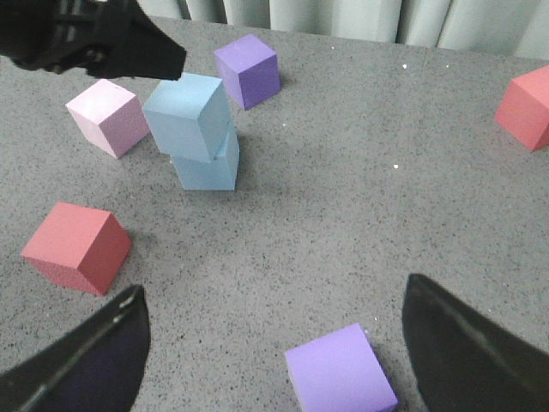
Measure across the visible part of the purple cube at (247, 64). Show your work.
True size: about 8.1 cm
Endpoints: (236, 41), (264, 99)
Size in pixels = sqrt((264 - 236)^2 + (99 - 41)^2) = 64 px
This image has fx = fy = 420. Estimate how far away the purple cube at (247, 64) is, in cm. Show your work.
Distance from the camera = focal length * true size / size in pixels = 420 * 8.1 / 64 = 53.2 cm
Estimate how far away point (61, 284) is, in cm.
42.3
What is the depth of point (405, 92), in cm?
56.1
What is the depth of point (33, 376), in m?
0.07
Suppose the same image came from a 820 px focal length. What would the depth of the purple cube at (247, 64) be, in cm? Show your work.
Distance from the camera = focal length * true size / size in pixels = 820 * 8.1 / 64 = 103.8 cm
